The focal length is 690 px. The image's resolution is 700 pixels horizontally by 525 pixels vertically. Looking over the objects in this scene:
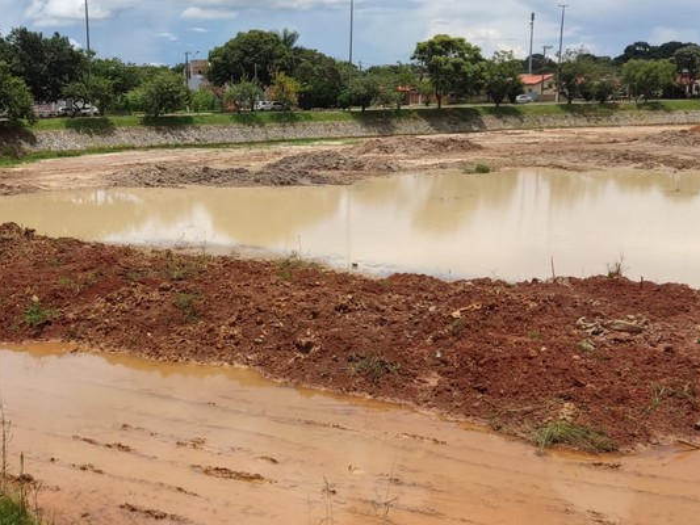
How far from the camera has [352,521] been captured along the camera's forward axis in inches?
240

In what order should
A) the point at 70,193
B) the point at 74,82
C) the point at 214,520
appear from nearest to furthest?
the point at 214,520 → the point at 70,193 → the point at 74,82

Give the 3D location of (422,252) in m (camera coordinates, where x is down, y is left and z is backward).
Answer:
(-0.24, -1.78, -17.02)

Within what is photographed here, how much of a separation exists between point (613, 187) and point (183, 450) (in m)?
24.8

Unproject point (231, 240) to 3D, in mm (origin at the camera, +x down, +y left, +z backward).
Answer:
(-590, 3217, -18763)

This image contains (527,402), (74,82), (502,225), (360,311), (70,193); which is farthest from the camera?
(74,82)

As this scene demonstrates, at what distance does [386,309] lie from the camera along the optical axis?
11157 millimetres

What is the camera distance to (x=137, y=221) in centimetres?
2224

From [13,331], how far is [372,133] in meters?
46.7

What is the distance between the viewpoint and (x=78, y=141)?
42734 mm

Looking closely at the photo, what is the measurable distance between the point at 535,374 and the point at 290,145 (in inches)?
1602

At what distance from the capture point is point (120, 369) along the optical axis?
1022cm

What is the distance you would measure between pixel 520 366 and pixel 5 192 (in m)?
24.6

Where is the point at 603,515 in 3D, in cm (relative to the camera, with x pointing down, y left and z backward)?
(233, -234, -636)

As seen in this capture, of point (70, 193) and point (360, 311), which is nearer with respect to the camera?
point (360, 311)

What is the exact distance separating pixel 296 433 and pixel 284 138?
1779 inches

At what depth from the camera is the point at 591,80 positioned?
7090cm

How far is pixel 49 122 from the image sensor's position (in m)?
42.6

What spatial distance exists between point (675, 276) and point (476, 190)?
1339cm

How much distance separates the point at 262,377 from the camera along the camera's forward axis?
980 centimetres

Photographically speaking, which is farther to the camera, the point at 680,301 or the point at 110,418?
the point at 680,301

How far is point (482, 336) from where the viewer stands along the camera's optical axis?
32.5ft

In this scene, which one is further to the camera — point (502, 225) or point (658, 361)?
point (502, 225)
